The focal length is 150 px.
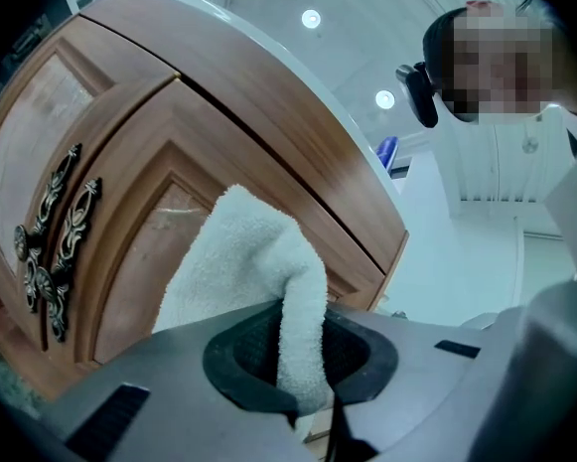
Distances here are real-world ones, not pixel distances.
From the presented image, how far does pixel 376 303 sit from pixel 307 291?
13.8 centimetres

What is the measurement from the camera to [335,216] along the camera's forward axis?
121mm

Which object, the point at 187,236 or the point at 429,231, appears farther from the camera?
the point at 429,231

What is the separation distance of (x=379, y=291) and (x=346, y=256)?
8.3 cm

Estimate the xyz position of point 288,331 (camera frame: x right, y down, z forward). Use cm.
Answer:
(0.0, 5.4, 7.2)

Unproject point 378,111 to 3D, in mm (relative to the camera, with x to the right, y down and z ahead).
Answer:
(2560, -3425, 3177)

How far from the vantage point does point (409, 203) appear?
2776mm

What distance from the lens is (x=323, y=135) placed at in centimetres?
11.0

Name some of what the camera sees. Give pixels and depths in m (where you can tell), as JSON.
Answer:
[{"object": "ornate metal handles", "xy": [46, 284]}, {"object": "cloth", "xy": [244, 264], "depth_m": 0.085}]

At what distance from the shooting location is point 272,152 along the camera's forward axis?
0.312 feet

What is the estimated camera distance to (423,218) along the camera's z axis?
2339 millimetres

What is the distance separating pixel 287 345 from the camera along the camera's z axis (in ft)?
0.226

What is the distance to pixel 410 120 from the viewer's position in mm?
2800

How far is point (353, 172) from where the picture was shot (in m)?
0.127

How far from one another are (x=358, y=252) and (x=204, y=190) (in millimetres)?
139

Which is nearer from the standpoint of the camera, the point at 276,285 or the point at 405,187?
the point at 276,285

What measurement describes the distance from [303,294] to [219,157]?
0.095 metres

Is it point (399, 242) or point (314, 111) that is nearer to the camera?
point (314, 111)
